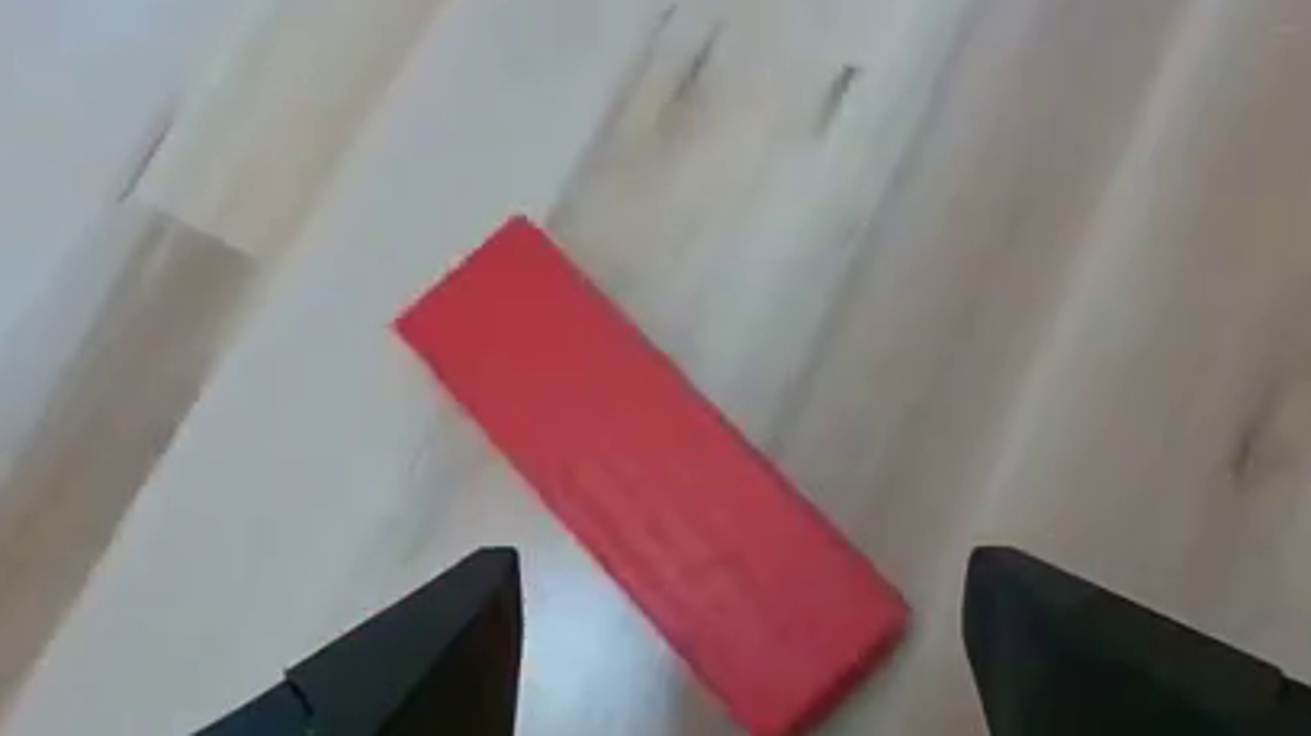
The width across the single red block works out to 2.9 cm.
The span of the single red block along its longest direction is 9.2 cm.
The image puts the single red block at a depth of 15.7 cm.
